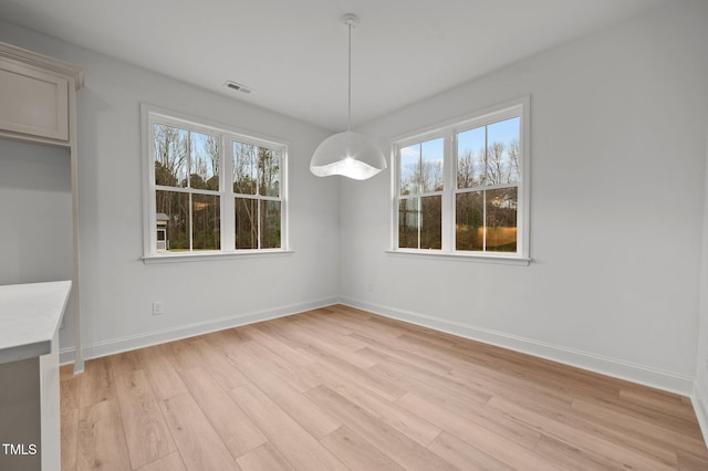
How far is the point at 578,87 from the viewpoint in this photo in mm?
2566

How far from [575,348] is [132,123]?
4.67m

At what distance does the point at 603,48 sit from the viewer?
2441 mm

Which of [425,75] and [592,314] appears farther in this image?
[425,75]

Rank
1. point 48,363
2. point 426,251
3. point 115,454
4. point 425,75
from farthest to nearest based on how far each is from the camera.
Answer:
point 426,251 > point 425,75 > point 115,454 > point 48,363

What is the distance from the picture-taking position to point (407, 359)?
8.98ft

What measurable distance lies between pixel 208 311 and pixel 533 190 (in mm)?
3728

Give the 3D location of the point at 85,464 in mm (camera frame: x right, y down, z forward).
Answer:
(-1351, 1156, 1481)

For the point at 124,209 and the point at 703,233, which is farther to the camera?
the point at 124,209

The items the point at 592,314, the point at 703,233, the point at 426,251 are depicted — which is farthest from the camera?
the point at 426,251

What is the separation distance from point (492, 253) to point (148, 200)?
3649mm

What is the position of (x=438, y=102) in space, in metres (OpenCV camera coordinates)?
(1.02, -1.61, 3.56)

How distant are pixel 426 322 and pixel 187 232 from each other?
119 inches

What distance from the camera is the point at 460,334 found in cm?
334

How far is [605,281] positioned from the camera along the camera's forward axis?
2.45 meters

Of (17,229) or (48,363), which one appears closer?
(48,363)

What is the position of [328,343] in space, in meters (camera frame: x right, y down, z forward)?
(-0.28, 1.15, 3.12)

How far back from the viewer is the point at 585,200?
8.35 ft

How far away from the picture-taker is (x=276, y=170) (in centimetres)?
419

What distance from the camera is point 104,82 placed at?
2768mm

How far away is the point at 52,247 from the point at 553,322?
446 cm

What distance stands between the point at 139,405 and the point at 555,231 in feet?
11.8

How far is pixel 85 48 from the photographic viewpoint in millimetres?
2672
